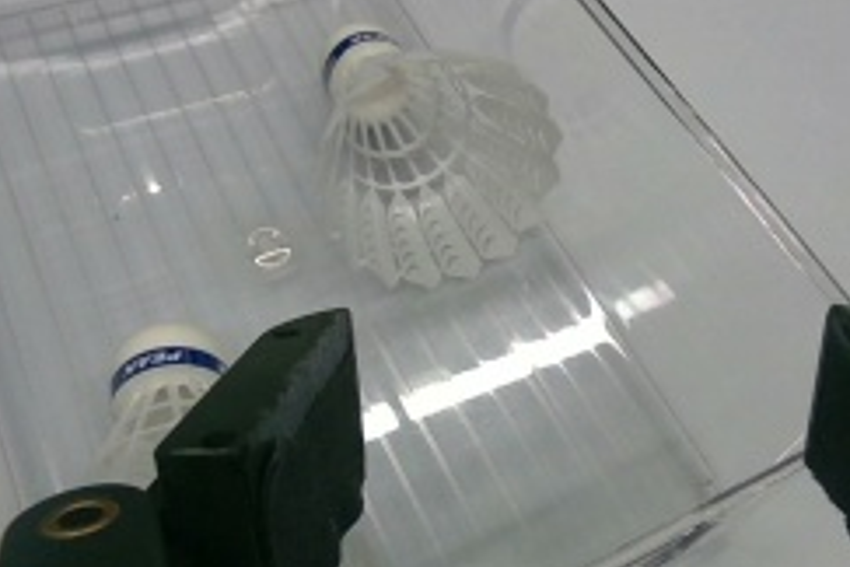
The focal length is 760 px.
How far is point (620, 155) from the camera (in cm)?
24.9
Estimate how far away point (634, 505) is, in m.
0.194
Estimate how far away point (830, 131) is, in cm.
26.6
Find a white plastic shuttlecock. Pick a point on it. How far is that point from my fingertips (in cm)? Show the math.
Where the fingertips would meet: at (569, 359), depth ≈ 10.8 cm
White plastic shuttlecock: at (445, 138), depth ≈ 22.3 cm
Forward = object depth − fingertip depth = 22.3 − 10.8 = 11.5 cm
Right of the fingertips ≈ -3.1 cm
Down from the fingertips ≈ -7.0 cm
Distance = √(forward² + right² + down²) = √(11.5² + (-3.1)² + (-7.0)²) = 13.8 cm
